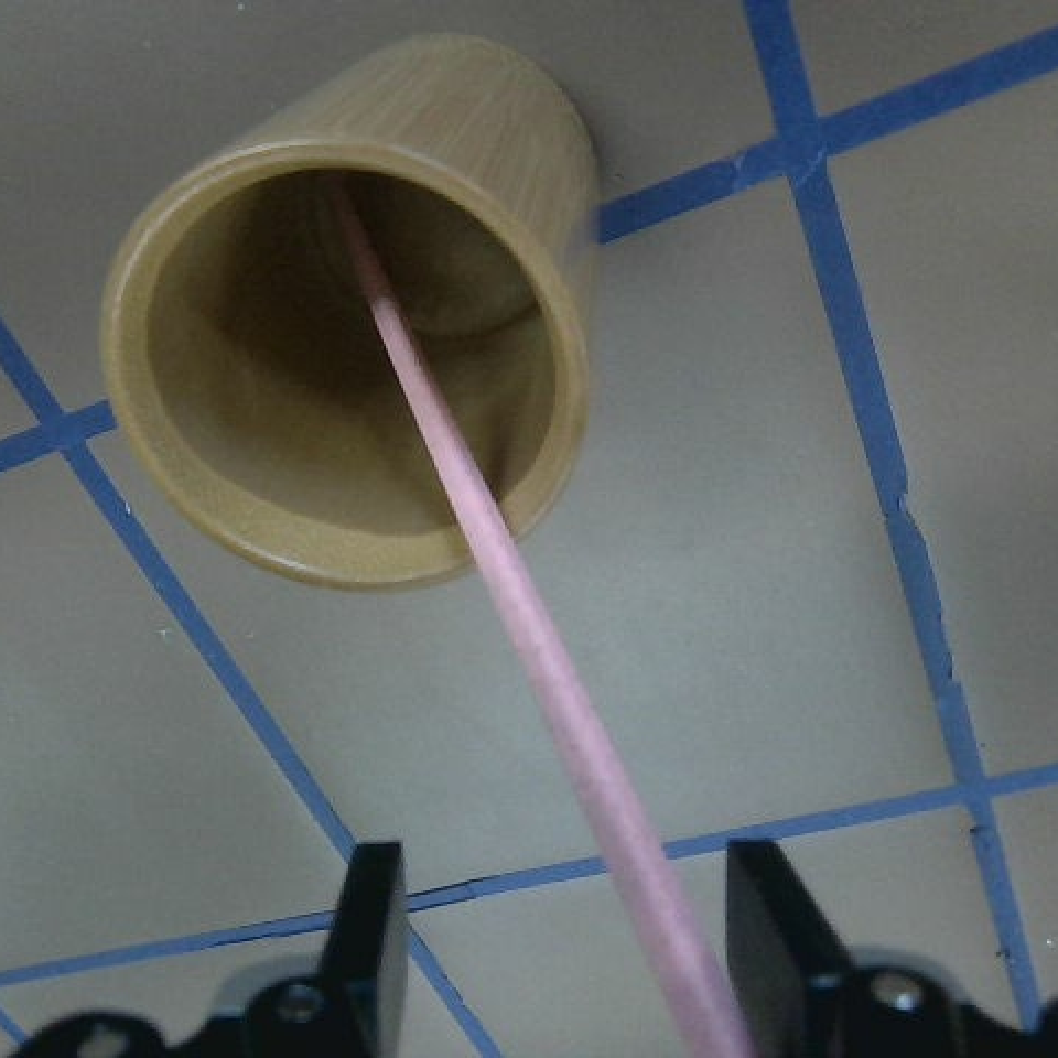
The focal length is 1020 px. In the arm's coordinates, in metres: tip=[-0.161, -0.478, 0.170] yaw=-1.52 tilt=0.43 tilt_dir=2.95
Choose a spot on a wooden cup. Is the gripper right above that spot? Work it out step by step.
Wooden cup: at (254, 391)
Going straight down, the gripper lands at: (589, 449)
Offset right in the picture: about -0.069 m
Offset up in the picture: about 0.052 m
Picture right, in the arm's axes = (cos(yaw), sin(yaw)) = (cos(-1.52), sin(-1.52)) = (0.051, -0.999)
Picture up, in the arm's axes = (-sin(yaw), cos(yaw)) = (0.999, 0.051)
Move = offset right * picture right + offset up * picture up = -0.069 * (0.051, -0.999) + 0.052 * (0.999, 0.051) = (0.048, 0.072) m
Target = tip + move = (-0.161, -0.478) + (0.048, 0.072) = (-0.113, -0.406) m
Length of the move = sqrt(0.048^2 + 0.072^2) = 0.087 m
Lined up (within 0.02 m)? 0.087 >= 0.02, so no
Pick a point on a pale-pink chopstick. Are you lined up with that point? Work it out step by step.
Pale-pink chopstick: at (695, 990)
Going straight down, the gripper lands at: (589, 449)
Offset right in the picture: about 0.018 m
Offset up in the picture: about 0.012 m (measured in the arm's xy plane; from this camera angle, the point appears below the landing spot)
Picture right, in the arm's axes = (cos(yaw), sin(yaw)) = (cos(-1.52), sin(-1.52)) = (0.051, -0.999)
Picture up, in the arm's axes = (-sin(yaw), cos(yaw)) = (0.999, 0.051)
Move = offset right * picture right + offset up * picture up = 0.018 * (0.051, -0.999) + 0.012 * (0.999, 0.051) = (0.013, -0.017) m
Target = tip + move = (-0.161, -0.478) + (0.013, -0.017) = (-0.148, -0.495) m
Length of the move = sqrt(0.013^2 + (-0.017)^2) = 0.021 m
Lined up (within 0.02 m)? 0.021 >= 0.02, so no
